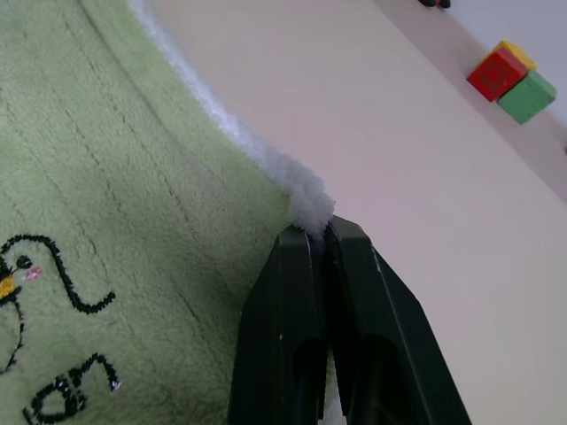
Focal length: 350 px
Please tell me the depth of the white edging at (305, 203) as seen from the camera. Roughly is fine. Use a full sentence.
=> In this image, the depth of the white edging at (305, 203) is roughly 9 cm.
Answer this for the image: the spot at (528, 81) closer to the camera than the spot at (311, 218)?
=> No
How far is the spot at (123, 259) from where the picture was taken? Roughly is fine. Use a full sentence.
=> The distance from the camera to the spot at (123, 259) comes out to 8 cm.
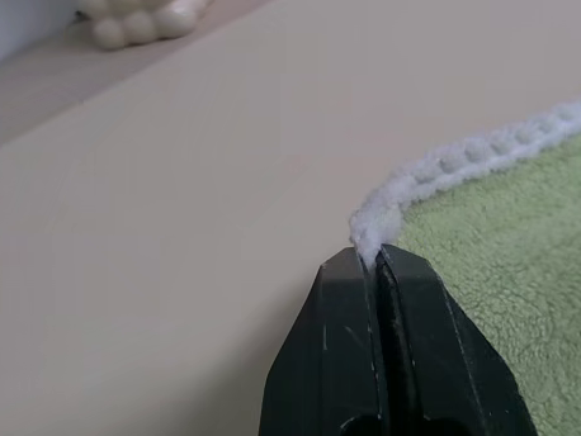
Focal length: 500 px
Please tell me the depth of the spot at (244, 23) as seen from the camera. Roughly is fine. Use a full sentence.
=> In this image, the depth of the spot at (244, 23) is roughly 37 cm.
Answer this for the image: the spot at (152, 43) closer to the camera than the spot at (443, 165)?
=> No
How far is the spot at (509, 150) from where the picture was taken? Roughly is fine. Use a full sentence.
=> The distance from the camera to the spot at (509, 150) comes out to 12 cm.
